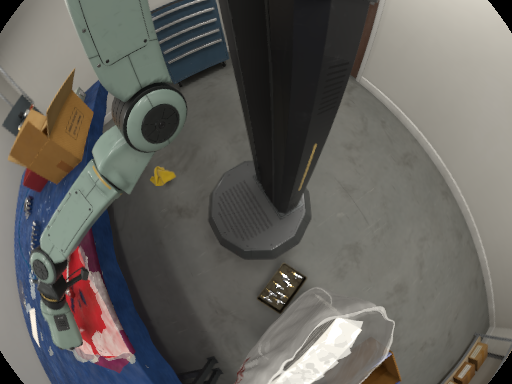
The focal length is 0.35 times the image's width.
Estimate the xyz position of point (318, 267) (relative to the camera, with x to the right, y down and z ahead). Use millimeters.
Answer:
(388, 468, 1015)

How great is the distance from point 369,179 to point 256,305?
117.6 cm

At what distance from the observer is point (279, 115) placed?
0.969 feet

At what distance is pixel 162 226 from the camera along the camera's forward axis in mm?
1195

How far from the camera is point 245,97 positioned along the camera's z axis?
0.390 meters

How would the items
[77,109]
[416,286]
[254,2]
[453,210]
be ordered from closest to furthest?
[254,2] → [77,109] → [416,286] → [453,210]

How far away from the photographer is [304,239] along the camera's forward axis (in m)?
1.084

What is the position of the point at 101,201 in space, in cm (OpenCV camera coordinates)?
(-22.8, 1.4, 19.9)

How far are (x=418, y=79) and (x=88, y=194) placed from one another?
2032 millimetres

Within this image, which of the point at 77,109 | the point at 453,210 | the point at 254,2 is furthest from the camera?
the point at 453,210

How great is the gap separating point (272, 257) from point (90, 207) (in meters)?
0.825

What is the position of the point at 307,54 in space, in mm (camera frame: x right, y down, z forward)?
(58, -155, 158)

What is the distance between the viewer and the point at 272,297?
97.6 cm

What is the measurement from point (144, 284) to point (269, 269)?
0.938 metres

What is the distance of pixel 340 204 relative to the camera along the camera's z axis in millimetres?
1135

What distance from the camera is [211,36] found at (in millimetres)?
1307

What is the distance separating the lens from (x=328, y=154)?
1269 millimetres

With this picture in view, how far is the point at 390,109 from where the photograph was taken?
4.520ft

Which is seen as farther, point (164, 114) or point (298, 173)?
point (298, 173)

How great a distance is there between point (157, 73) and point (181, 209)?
3.850 ft

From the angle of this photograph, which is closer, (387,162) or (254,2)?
(254,2)

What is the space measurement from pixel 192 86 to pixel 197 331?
7.489 ft

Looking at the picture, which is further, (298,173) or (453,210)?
(453,210)
